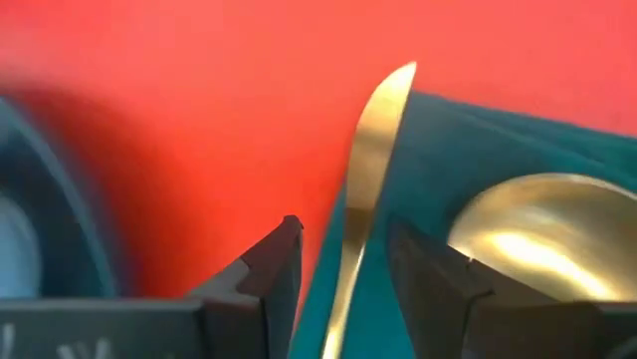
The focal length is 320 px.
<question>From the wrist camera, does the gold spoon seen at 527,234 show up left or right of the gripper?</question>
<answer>My answer: right.</answer>
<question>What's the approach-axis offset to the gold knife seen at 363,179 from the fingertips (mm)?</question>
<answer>Something like 7 mm.</answer>
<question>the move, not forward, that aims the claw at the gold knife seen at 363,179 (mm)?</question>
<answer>Move 5 mm to the right and 17 mm up to align with the gold knife seen at 363,179.</answer>
